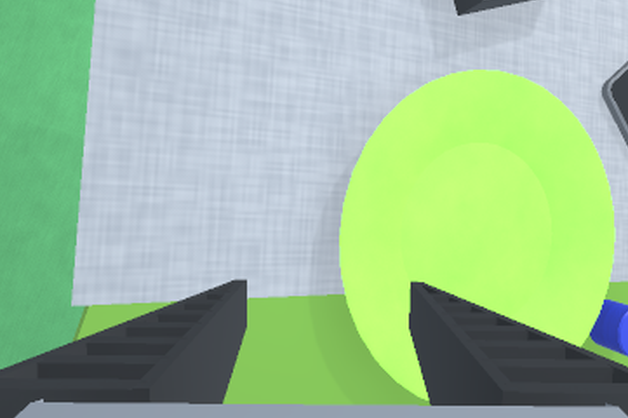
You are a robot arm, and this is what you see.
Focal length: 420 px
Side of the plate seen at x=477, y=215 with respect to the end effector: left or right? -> Right
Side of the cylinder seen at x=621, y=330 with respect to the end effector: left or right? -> Right
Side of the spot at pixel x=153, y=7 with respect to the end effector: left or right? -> Left
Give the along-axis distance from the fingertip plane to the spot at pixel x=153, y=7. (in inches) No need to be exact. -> 4 inches
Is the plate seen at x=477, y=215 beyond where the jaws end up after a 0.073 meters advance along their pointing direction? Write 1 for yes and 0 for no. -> 1
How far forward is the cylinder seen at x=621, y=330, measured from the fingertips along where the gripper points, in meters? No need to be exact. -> 0.17 meters
